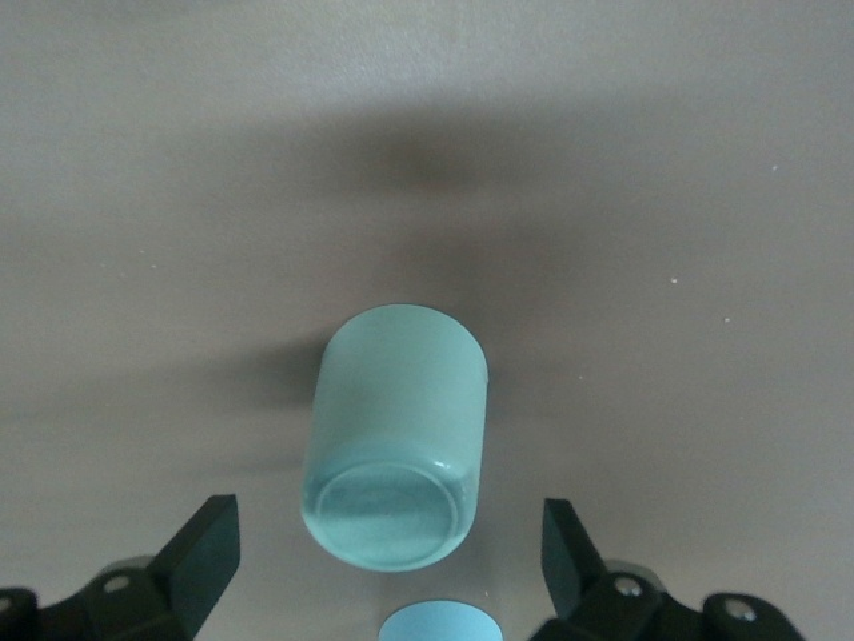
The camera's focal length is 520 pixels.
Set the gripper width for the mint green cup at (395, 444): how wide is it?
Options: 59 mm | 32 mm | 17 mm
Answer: 59 mm
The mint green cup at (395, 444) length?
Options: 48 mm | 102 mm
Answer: 102 mm
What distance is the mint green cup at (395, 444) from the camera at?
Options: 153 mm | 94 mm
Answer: 153 mm
